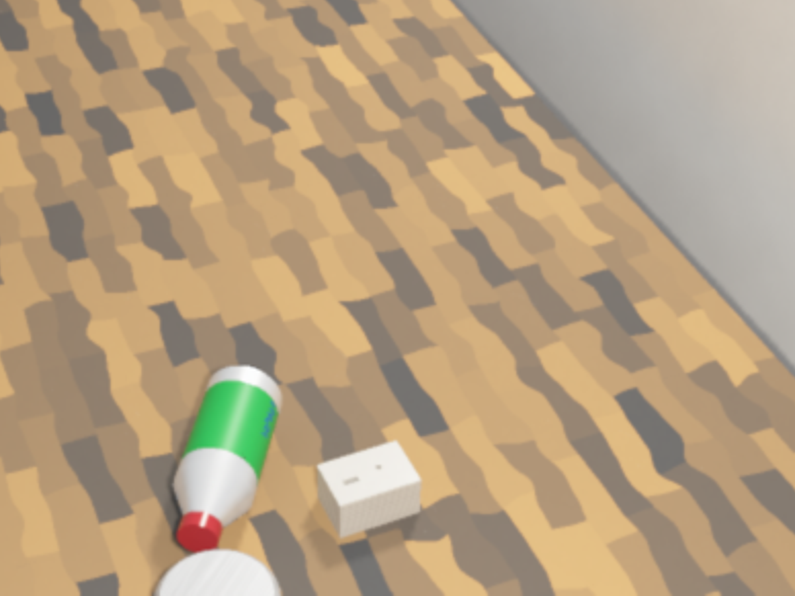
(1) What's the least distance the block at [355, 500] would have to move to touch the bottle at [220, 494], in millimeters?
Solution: 40 mm
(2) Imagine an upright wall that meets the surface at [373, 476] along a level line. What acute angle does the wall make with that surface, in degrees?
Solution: 89 degrees
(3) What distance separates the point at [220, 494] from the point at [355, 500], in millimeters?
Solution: 97 mm
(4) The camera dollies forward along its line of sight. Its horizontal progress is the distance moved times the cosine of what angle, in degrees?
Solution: 40 degrees
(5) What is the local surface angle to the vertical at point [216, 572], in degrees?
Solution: 90 degrees
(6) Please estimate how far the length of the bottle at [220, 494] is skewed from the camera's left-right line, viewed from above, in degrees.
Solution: 82 degrees
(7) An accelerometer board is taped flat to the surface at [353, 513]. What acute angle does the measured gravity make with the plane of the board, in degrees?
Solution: 1 degree
